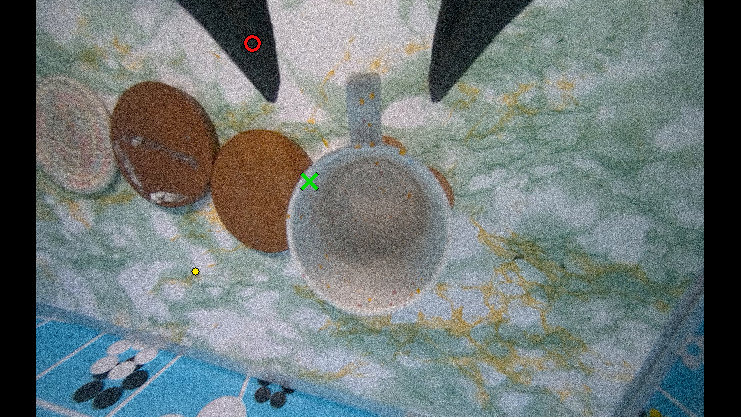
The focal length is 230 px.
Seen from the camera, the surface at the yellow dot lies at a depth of 27 cm.
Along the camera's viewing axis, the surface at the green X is 13 cm out.
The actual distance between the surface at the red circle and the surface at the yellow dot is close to 27 cm.
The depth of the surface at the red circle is 7 cm.
